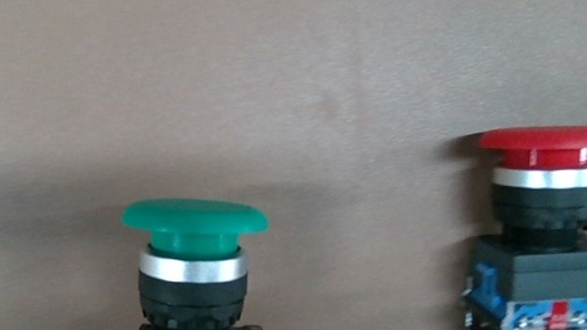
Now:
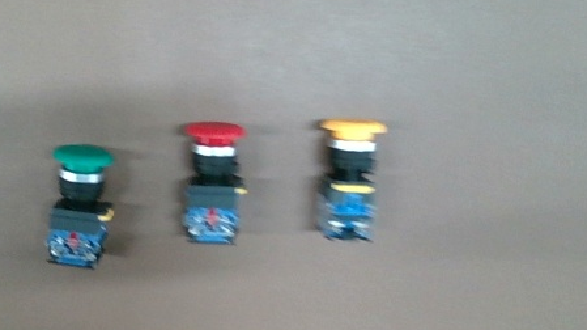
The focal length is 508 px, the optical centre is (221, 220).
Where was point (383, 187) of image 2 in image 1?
out of view
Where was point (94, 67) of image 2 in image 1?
[275, 44]
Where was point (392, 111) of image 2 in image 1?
out of view
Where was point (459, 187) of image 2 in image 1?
out of view
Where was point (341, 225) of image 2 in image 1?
out of view
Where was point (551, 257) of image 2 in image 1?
out of view
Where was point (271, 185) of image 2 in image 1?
out of view
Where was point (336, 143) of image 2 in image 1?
out of view
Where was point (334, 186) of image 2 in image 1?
out of view
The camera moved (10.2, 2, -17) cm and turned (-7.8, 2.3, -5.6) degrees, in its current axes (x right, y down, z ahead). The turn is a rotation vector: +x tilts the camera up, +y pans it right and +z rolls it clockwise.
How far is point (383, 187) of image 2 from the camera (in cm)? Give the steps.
Same point in image 1: out of view, so can't triangulate
Estimated depth ≈ 35.9 cm
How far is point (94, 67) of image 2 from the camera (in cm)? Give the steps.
Same point in image 1: (275, 44)
Lens distortion: small
Corrected for the turn = (275, 44) rotated by (7.8, -2.3, 5.6) degrees = (278, -31)
Parallax in x = 278 − 94 = 184 px
Pixels from centre = 278 − 221 = 57 px
Depth = (focal length × move right − pixels from centre × move ahead) / parallax = (508 × 10.2 − 57 × (-17)) / 184 = (5181.6 − (-969)) / 184 = 6150.6 / 184 = 33.4 cm
